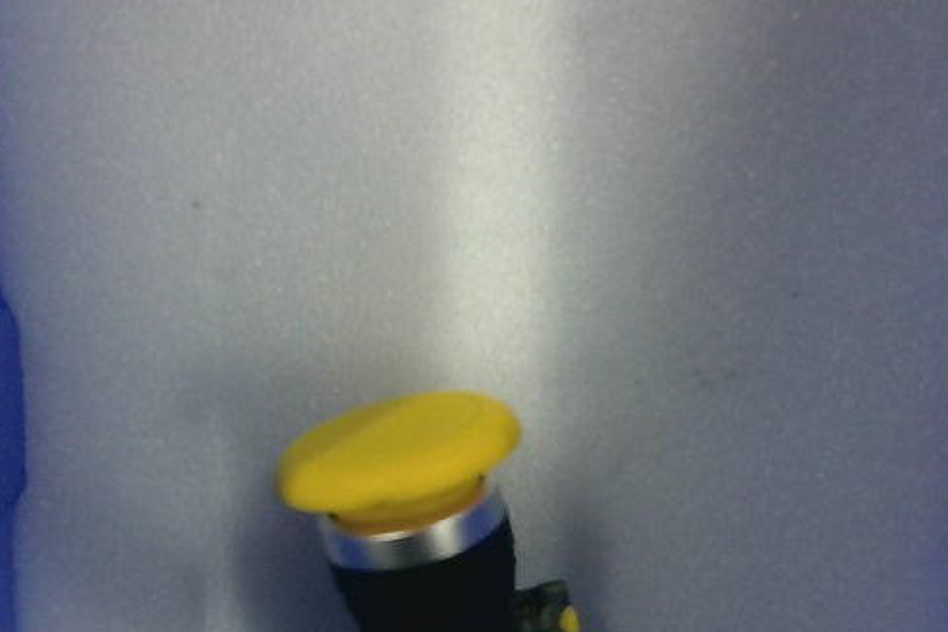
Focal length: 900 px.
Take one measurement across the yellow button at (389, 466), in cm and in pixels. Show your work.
Physical size ≈ 4.0 cm
Edges: (283, 494), (520, 434)
Size in the image = √((520 - 283)² + (494 - 434)²) = 244 px
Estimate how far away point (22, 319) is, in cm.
15.5
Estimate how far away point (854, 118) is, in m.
0.150
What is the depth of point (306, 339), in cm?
15.7
